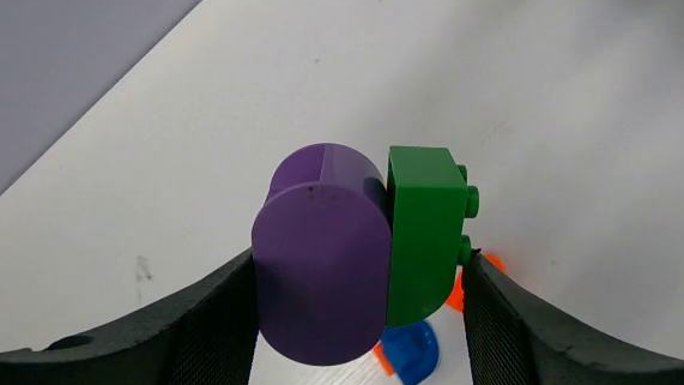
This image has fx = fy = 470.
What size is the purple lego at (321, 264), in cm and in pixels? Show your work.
True span ≈ 6.7 cm
Opposite edges: (321, 144), (321, 365)
Span in the image = 365 − 144 = 221 px
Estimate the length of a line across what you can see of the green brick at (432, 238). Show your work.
True span ≈ 5.0 cm
Opposite edges: (432, 148), (432, 312)
Span in the image = 312 − 148 = 164 px
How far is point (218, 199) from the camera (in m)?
0.42
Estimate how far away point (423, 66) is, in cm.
41.1
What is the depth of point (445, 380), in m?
0.35
